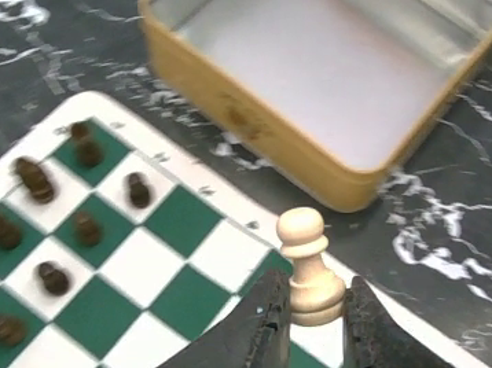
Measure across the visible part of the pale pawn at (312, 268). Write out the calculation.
Actual size ≈ 2.8 cm
Edge pixels: (302, 208), (323, 323)
Apparent size = √((323 - 302)² + (323 - 208)²) = 117 px
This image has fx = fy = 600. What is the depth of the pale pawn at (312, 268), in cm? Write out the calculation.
Distance = focal length × actual size / apparent size = 600 × 2.8 / 117 = 14.4 cm
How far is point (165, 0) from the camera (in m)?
0.380
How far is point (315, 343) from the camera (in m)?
0.347
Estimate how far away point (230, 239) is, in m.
0.364
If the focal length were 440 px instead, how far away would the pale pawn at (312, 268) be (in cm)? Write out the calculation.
Distance = focal length × actual size / apparent size = 440 × 2.8 / 117 = 10.5 cm
